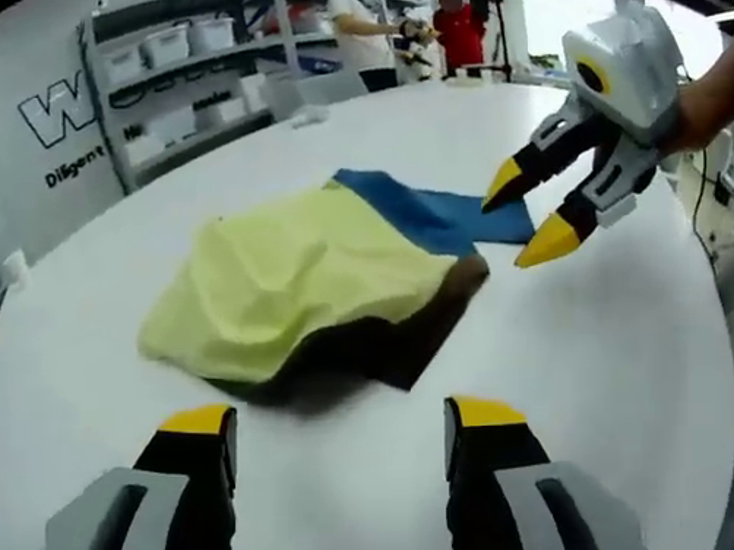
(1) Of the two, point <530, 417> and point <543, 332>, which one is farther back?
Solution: point <543, 332>
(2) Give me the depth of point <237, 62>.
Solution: around 2.20 metres
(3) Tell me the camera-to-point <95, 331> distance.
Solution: around 0.24 metres
